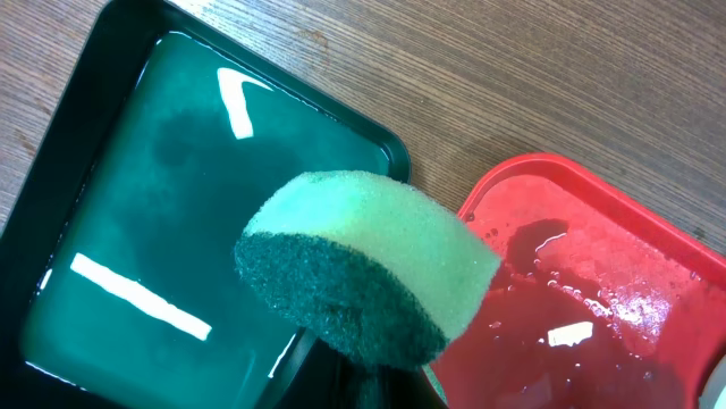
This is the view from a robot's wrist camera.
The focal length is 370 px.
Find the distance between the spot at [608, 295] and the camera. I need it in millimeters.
261mm
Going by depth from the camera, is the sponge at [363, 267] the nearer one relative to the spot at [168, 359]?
yes
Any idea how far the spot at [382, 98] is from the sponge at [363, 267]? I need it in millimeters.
196mm
